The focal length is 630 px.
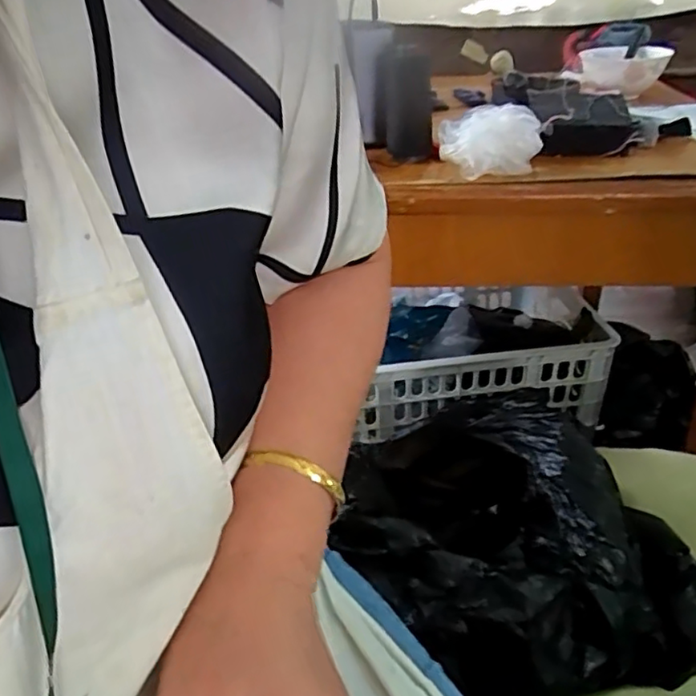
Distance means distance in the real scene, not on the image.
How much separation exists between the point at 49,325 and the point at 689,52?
4.674 feet

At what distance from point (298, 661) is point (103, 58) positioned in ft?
0.71

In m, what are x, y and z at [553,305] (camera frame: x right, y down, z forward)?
(0.362, -0.076, 1.102)

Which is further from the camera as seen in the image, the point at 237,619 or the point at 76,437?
the point at 237,619

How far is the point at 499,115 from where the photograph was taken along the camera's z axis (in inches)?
24.31

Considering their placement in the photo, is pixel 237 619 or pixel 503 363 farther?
pixel 503 363

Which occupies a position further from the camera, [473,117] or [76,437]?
[473,117]

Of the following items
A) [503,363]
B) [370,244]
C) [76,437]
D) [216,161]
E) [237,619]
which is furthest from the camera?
[503,363]

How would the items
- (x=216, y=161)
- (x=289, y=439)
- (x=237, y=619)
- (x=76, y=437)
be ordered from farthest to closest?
1. (x=289, y=439)
2. (x=237, y=619)
3. (x=216, y=161)
4. (x=76, y=437)

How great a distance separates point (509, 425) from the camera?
0.71 metres

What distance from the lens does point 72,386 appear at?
168 millimetres

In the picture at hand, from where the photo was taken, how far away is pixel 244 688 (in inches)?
8.90

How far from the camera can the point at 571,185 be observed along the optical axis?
60.6 centimetres

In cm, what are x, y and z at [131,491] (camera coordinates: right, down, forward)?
(-6.6, 4.4, 19.0)

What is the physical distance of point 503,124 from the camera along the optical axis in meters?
0.62

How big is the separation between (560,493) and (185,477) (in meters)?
0.54

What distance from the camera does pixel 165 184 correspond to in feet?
0.64

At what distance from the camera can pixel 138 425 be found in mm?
182

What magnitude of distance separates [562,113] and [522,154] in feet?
0.27

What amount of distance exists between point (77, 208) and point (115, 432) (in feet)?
0.21

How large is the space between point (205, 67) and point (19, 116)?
0.06m

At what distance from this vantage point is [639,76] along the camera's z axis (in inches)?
33.95

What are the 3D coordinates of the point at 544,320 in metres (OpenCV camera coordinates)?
(0.345, -0.049, 1.104)
